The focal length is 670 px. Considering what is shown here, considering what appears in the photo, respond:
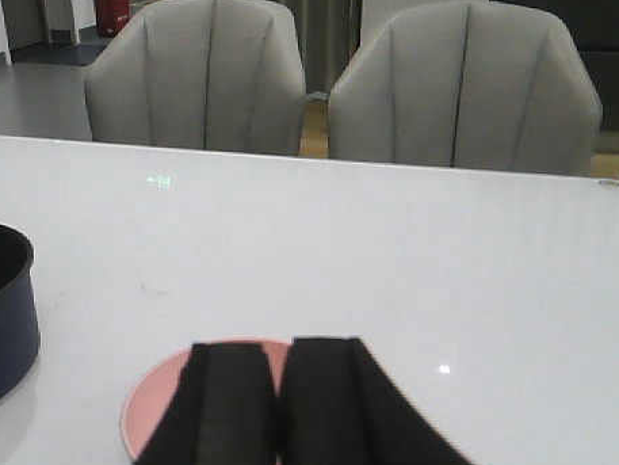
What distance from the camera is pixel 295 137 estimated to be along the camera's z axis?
1.341 m

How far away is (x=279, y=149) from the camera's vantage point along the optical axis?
135.9 centimetres

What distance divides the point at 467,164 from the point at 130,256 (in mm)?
851

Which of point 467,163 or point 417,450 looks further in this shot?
point 467,163

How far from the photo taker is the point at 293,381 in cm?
9.7

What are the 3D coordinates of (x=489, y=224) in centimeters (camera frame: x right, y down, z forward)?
(20.0, -1.0, 76.1)

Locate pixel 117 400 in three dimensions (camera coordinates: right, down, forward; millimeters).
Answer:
(-138, 121, 477)

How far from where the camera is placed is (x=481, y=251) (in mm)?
703

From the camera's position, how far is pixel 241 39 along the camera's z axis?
4.601 ft

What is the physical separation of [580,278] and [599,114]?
63.1cm

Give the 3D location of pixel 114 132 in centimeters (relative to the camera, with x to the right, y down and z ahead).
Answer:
(-42.2, -21.7, 141.1)

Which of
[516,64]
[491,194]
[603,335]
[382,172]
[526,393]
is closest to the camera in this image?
[526,393]

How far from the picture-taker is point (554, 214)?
0.786 metres

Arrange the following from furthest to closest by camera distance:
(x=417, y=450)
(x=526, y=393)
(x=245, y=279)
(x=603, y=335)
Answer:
(x=245, y=279), (x=603, y=335), (x=526, y=393), (x=417, y=450)

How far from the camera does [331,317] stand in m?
0.584

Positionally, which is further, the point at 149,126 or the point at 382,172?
the point at 149,126

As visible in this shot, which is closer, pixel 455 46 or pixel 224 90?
pixel 455 46

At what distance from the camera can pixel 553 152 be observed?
1238 millimetres

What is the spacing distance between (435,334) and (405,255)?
0.140 m

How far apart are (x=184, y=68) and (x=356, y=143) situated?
0.436 meters

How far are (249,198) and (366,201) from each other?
0.143m

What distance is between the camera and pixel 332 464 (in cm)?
8.4

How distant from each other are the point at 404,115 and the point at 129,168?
630mm
